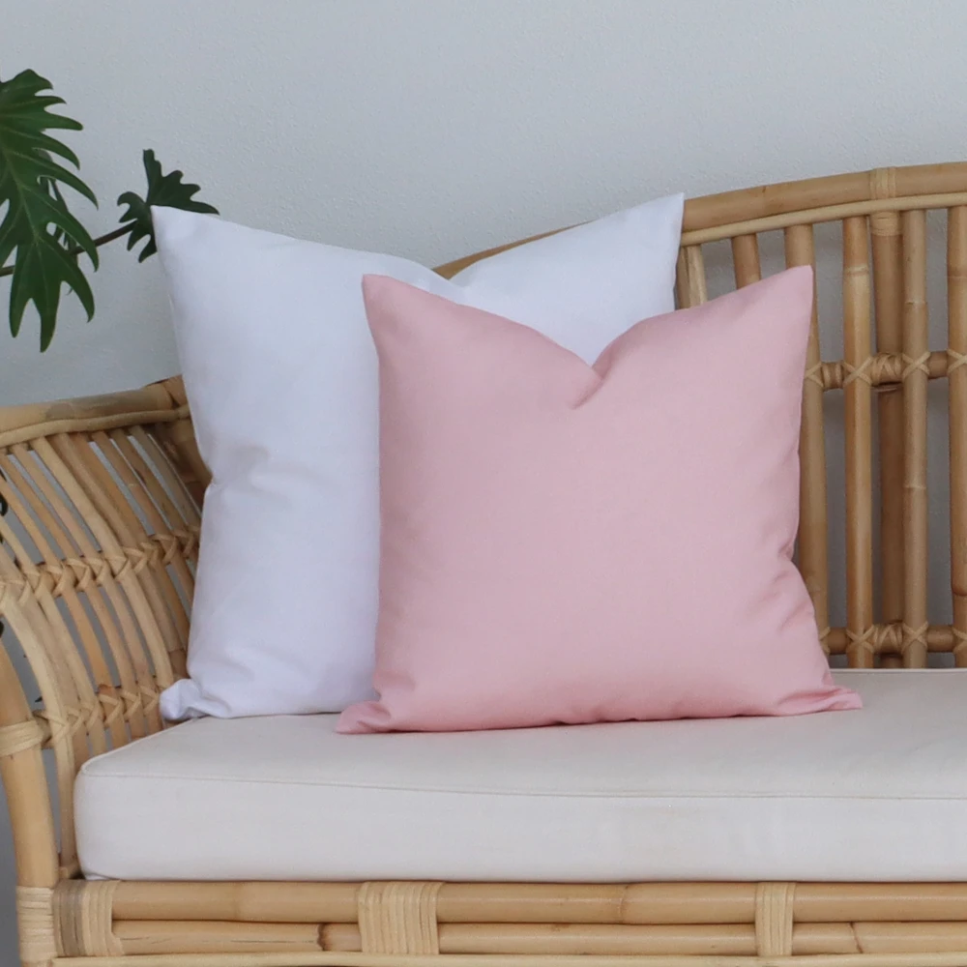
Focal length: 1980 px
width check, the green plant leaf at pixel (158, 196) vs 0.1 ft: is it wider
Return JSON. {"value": true}
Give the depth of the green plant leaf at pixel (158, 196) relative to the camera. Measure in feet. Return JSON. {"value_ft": 7.2}
